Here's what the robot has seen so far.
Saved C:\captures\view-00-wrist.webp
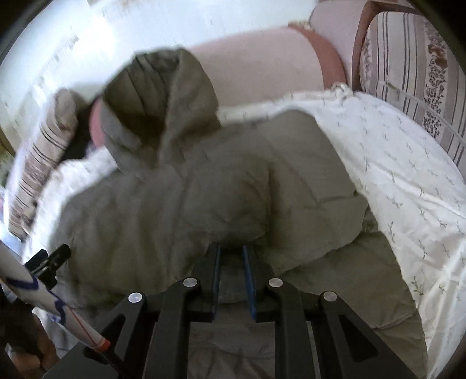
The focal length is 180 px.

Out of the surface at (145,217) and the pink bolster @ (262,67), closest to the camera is the surface at (145,217).
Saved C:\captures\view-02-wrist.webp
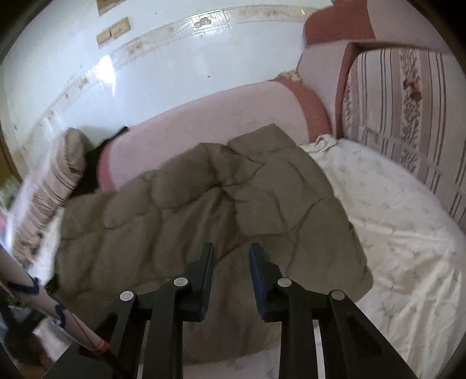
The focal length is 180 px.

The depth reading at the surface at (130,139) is 50.0 centimetres.
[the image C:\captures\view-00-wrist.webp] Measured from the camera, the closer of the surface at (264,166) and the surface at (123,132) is the surface at (264,166).
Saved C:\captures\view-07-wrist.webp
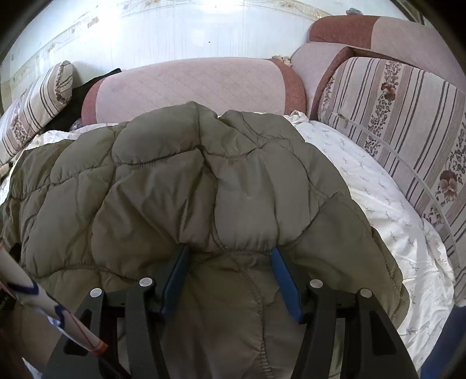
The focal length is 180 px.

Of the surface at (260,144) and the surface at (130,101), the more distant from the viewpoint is the surface at (130,101).
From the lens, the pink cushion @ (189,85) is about 44.3 centimetres away.
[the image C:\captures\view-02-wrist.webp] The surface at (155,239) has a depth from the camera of 18.4 centimetres.
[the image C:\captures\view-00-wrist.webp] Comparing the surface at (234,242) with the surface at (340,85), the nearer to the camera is the surface at (234,242).
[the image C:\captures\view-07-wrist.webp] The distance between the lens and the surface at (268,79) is 48.0 centimetres.
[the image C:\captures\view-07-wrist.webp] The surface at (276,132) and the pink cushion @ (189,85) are 40.8 centimetres apart.
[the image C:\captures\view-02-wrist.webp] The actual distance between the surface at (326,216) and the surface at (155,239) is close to 18.4 centimetres.
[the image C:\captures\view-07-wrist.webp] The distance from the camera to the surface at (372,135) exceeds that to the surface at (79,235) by 25.8 centimetres.
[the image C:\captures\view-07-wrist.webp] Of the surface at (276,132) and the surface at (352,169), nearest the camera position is the surface at (276,132).
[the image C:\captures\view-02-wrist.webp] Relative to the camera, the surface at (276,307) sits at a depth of 6.4 centimetres.
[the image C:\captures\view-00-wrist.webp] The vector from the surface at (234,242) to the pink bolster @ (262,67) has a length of 41.9 centimetres.
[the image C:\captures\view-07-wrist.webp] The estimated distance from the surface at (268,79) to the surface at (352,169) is 38.6 centimetres.
